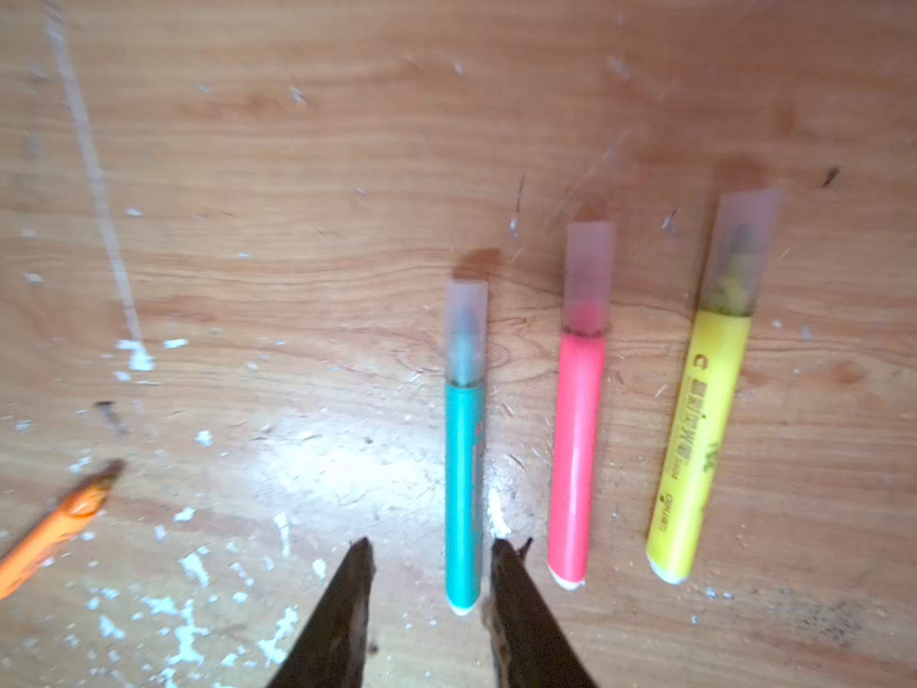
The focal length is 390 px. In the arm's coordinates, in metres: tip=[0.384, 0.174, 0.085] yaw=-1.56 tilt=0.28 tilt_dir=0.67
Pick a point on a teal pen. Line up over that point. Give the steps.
Teal pen: at (468, 294)
Spot straight below the gripper: (452, 442)
Gap right in the picture ≈ 0.005 m
Gap up in the picture ≈ 0.053 m
Picture right, in the arm's axes = (cos(yaw), sin(yaw)) = (cos(-1.56), sin(-1.56)) = (0.011, -1.000)
Picture up, in the arm's axes = (-sin(yaw), cos(yaw)) = (1.000, 0.011)
Move = gap right * picture right + gap up * picture up = 0.005 * (0.011, -1.000) + 0.053 * (1.000, 0.011) = (0.053, -0.004) m
Goal = tip + move = (0.384, 0.174) + (0.053, -0.004) = (0.437, 0.170) m
Length of the move = sqrt(0.053^2 + (-0.004)^2) = 0.053 m
Lined up before the move (within 0.02 m)? 0.053 >= 0.02, so no
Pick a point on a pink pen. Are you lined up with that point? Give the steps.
Pink pen: at (588, 272)
Spot straight below the gripper: (452, 442)
Gap right in the picture ≈ 0.045 m
Gap up in the picture ≈ 0.061 m
Picture right, in the arm's axes = (cos(yaw), sin(yaw)) = (cos(-1.56), sin(-1.56)) = (0.011, -1.000)
Picture up, in the arm's axes = (-sin(yaw), cos(yaw)) = (1.000, 0.011)
Move = gap right * picture right + gap up * picture up = 0.045 * (0.011, -1.000) + 0.061 * (1.000, 0.011) = (0.061, -0.044) m
Goal = tip + move = (0.384, 0.174) + (0.061, -0.044) = (0.445, 0.130) m
Length of the move = sqrt(0.061^2 + (-0.044)^2) = 0.075 m
Lined up (within 0.02 m)? 0.075 >= 0.02, so no
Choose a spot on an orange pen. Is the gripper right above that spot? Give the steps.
Orange pen: at (72, 515)
Spot straight below the gripper: (452, 442)
Gap right in the picture ≈ -0.185 m
Gap up in the picture ≈ -0.052 m
Picture right, in the arm's axes = (cos(yaw), sin(yaw)) = (cos(-1.56), sin(-1.56)) = (0.011, -1.000)
Picture up, in the arm's axes = (-sin(yaw), cos(yaw)) = (1.000, 0.011)
Move = gap right * picture right + gap up * picture up = -0.185 * (0.011, -1.000) + (-0.052) * (1.000, 0.011) = (-0.054, 0.184) m
Goal = tip + move = (0.384, 0.174) + (-0.054, 0.184) = (0.330, 0.358) m
Length of the move = sqrt((-0.054)^2 + 0.184^2) = 0.192 m
Lined up (within 0.02 m)? 0.192 >= 0.02, so no
